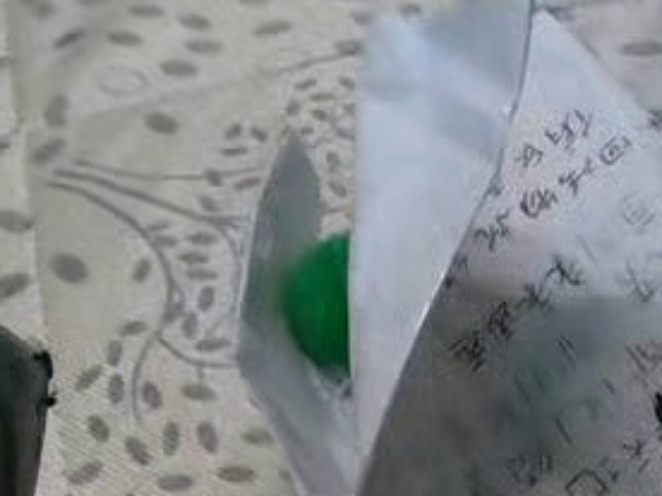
Depth-wise, point <197, 379> or the crumpled paper wrapper @ <516, 317>: which comes first?
=> the crumpled paper wrapper @ <516, 317>
i need the depth for point <281, 109>
Report lengths in mm.
=> 198 mm
Which one is closer up, point <516, 236> or point <185, 226>?
=> point <516, 236>
